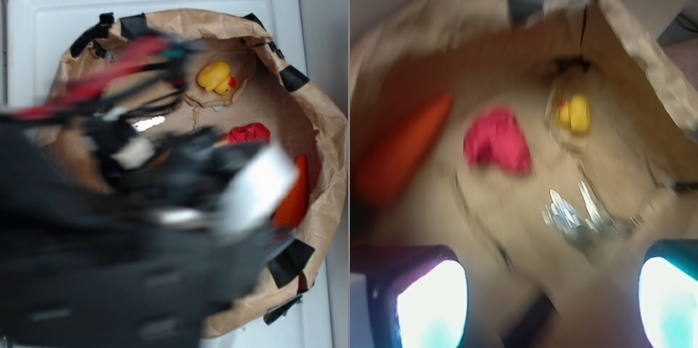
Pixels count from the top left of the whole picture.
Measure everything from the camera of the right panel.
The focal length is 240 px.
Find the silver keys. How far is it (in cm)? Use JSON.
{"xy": [575, 212], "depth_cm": 21.7}
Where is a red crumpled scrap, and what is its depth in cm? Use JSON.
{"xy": [497, 141], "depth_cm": 17.7}
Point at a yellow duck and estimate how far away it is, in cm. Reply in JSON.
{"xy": [572, 114], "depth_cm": 20.9}
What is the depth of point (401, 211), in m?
0.19
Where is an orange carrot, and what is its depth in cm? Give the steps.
Position in the image: (397, 156)
Opposite edges: (362, 197), (449, 95)
Size in pixels = √((449 - 362)² + (197 - 95)²) = 134 px
True size ≈ 10.3 cm
Depth = focal length · true size / size in pixels = 240 · 10.3 / 134 = 18.4 cm
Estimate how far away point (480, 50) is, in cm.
16.8
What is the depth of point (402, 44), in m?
0.12
